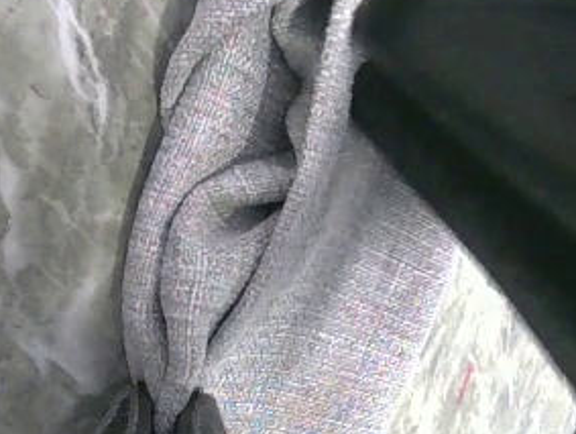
(1) In terms of distance from the camera, does the point at x=141, y=35 exceed the point at x=391, y=402?
Solution: No.
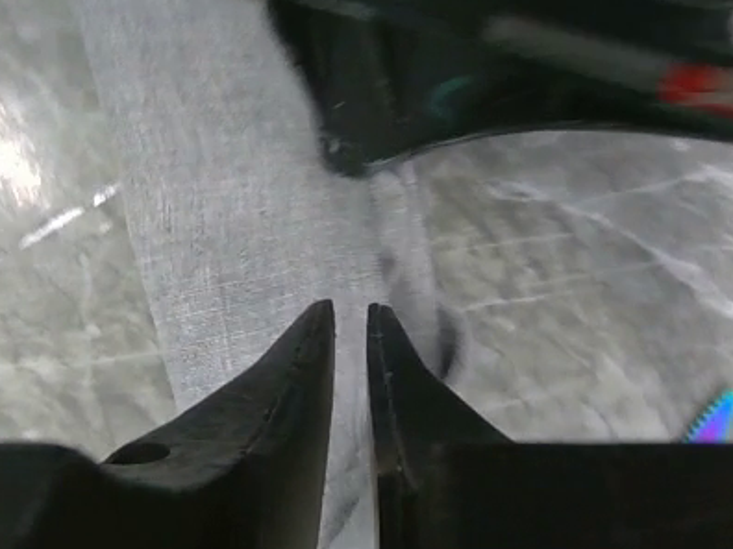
(2) In terms of distance from the camera, does the point at x=341, y=124 exceed the point at x=323, y=272?
Solution: No.
